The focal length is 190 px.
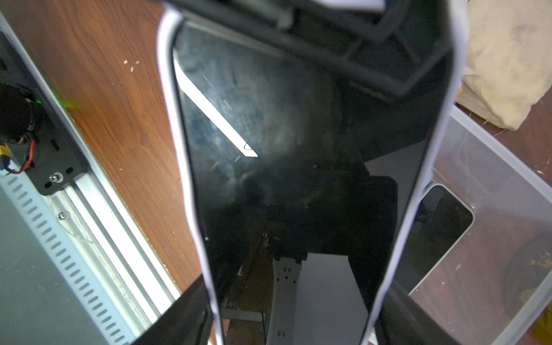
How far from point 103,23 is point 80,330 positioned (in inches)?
15.42

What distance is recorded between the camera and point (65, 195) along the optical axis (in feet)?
0.867

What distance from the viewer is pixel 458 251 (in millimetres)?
272

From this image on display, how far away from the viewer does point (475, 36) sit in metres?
0.240

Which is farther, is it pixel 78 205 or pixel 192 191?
pixel 78 205

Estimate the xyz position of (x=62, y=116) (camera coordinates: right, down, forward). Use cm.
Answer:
(-28.8, -7.0, 25.8)

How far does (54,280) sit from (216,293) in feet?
1.171

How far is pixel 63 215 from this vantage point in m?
0.264

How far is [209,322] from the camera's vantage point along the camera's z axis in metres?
0.076

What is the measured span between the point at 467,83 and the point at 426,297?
0.274 m

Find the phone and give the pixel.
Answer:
(299, 149)

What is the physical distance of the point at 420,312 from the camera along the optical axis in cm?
6.1

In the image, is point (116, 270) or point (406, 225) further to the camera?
point (116, 270)

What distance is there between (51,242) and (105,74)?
22.7 centimetres

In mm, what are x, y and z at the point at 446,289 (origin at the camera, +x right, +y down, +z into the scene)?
(240, 156, 275)

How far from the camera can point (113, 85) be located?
256 millimetres

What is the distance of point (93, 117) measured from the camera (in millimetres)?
258
